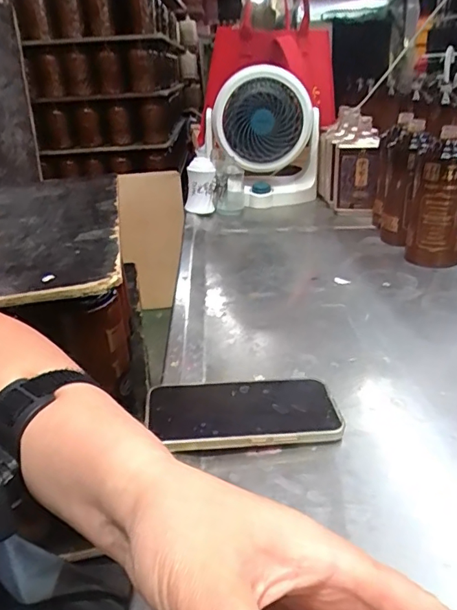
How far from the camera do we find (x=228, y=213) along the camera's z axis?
95.4 centimetres

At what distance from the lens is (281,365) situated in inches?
19.23

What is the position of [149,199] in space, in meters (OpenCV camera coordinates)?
(-0.291, -0.390, 1.794)

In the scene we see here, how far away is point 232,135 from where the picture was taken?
975 millimetres

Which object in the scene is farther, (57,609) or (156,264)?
(156,264)

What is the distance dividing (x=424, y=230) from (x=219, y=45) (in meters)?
0.633

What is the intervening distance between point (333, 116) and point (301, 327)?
70.5 centimetres

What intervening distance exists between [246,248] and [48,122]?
51.55 inches

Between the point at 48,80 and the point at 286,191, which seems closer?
the point at 286,191

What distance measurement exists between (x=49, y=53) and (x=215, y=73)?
3.137 feet

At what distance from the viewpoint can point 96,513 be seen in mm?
227

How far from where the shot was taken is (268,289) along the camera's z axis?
2.166ft

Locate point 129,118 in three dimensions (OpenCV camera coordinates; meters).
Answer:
(-0.349, -0.654, 1.701)

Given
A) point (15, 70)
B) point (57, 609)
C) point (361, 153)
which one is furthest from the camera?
point (15, 70)

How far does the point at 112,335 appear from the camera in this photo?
577 mm

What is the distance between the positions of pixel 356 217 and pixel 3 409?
769 millimetres

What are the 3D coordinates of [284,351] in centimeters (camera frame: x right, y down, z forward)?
(5.9, 4.9, 51.0)

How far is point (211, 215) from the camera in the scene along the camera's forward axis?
3.140 ft

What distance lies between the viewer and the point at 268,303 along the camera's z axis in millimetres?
629

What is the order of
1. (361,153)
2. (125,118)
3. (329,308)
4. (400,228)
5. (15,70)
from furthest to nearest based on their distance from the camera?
(125,118)
(15,70)
(361,153)
(400,228)
(329,308)

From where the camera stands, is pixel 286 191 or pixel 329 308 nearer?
pixel 329 308

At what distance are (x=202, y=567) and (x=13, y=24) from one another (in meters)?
1.759

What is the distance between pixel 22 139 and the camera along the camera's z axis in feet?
5.329
